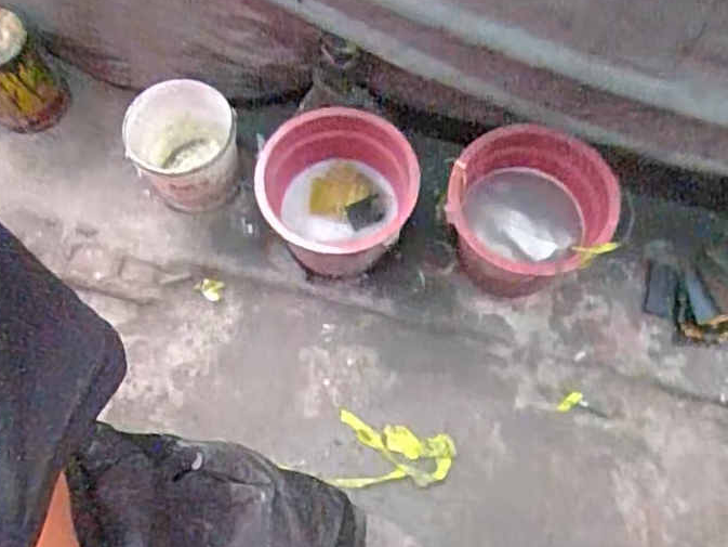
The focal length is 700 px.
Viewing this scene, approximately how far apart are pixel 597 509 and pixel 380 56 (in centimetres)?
95.1

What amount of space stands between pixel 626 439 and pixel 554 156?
569 millimetres

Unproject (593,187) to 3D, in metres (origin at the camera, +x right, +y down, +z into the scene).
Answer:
(0.457, -0.171, 1.412)

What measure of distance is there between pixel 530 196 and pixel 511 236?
0.171 metres

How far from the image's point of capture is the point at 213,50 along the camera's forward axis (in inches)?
57.05

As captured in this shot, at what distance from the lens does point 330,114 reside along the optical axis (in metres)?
1.315

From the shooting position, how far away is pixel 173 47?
1464mm

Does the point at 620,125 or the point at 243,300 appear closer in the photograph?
the point at 620,125

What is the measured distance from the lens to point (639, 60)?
1162mm

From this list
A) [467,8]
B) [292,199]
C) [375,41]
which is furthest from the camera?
[292,199]

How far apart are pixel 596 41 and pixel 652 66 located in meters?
0.104

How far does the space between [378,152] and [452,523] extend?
0.715 m

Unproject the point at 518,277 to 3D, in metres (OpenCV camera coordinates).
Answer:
(0.301, 0.008, 1.373)

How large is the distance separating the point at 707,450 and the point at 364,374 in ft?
2.210

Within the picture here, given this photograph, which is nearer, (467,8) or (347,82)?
(467,8)

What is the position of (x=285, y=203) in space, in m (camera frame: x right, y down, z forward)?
(-0.164, -0.146, 1.447)

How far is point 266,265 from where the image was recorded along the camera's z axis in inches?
58.40

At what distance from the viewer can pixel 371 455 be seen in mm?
1349

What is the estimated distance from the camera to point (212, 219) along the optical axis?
4.891 feet

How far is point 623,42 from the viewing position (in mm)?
1134

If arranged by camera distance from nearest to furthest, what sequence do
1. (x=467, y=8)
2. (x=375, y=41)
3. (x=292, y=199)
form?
(x=467, y=8) → (x=375, y=41) → (x=292, y=199)

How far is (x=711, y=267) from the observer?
1.391 metres

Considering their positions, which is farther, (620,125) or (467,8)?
(620,125)
